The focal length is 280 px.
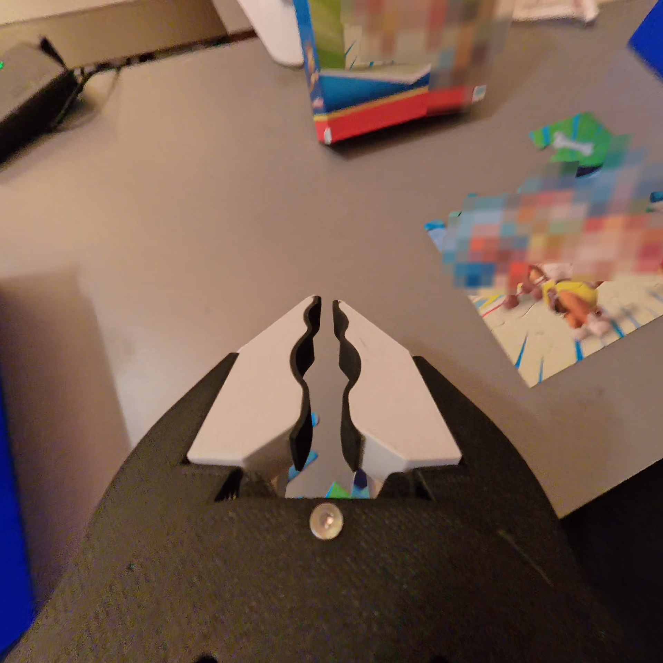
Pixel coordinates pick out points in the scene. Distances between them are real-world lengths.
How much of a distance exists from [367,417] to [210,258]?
23.6cm

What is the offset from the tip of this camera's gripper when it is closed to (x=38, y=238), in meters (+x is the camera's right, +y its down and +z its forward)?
(-0.267, -0.071, 0.101)

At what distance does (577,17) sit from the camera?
0.365 meters

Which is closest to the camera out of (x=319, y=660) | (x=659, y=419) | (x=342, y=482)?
(x=319, y=660)

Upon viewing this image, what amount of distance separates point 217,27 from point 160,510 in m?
0.513

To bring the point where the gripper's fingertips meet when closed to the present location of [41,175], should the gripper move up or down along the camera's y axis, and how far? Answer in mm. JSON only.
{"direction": "up", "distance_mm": 138}

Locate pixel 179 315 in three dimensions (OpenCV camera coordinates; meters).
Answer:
(-0.131, -0.014, 0.240)

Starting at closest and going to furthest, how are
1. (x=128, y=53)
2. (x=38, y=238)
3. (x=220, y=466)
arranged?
(x=220, y=466) → (x=38, y=238) → (x=128, y=53)

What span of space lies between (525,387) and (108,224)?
15.81 inches

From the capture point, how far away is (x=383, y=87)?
0.261m

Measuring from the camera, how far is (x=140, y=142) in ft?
0.948

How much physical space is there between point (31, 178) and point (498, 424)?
1.589 feet

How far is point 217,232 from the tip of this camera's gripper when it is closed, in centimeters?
17.5

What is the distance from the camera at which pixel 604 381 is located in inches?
9.41

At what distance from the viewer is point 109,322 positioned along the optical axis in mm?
235

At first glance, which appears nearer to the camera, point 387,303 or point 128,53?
point 387,303

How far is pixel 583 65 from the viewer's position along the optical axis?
1.155 feet

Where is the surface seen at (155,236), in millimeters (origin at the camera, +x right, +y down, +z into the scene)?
(-164, -89, 260)

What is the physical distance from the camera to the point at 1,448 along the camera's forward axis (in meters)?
0.199

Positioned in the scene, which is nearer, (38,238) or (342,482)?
(342,482)

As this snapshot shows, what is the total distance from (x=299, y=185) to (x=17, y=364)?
0.940 feet

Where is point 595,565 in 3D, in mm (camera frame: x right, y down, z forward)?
(192, 171, 203)

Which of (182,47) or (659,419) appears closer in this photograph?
(659,419)

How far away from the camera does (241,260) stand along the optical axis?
25.7 cm

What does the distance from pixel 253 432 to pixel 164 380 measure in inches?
7.62

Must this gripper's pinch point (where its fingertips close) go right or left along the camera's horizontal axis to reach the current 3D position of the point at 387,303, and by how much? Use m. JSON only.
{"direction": "right", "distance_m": 0.050}

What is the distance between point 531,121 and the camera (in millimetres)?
321
